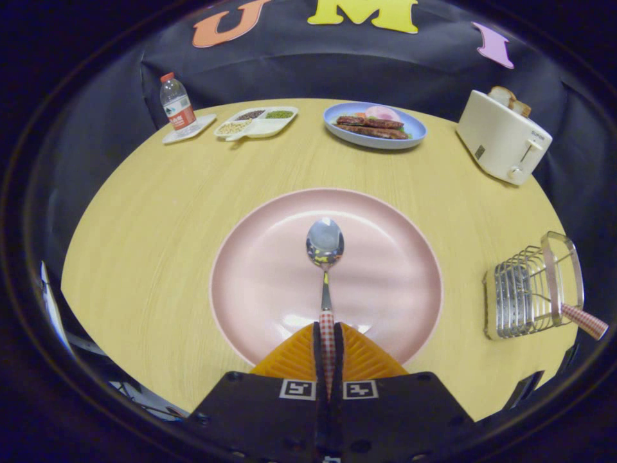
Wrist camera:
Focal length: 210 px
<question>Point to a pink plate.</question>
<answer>(250, 283)</answer>
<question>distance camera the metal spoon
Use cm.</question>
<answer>approximately 18.9 centimetres</answer>
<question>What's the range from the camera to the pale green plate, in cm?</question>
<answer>no pale green plate in this image</answer>
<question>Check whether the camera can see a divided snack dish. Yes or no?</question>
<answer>yes</answer>
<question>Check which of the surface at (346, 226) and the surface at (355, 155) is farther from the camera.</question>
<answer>the surface at (355, 155)</answer>
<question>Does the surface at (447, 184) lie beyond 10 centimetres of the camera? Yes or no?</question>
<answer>yes</answer>
